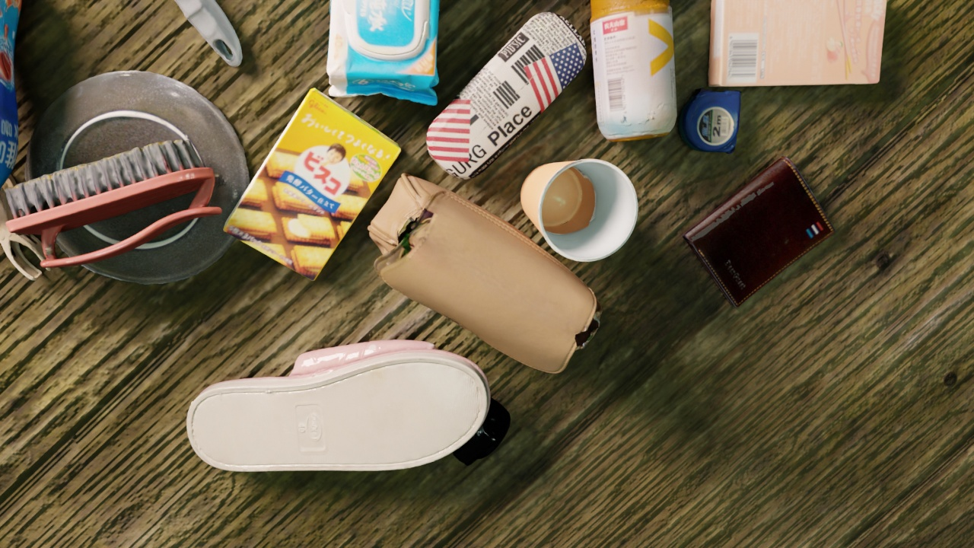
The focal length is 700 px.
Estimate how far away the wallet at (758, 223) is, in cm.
67.3
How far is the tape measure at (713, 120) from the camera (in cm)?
63.8
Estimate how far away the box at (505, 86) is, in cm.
60.3
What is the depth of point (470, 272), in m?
0.526
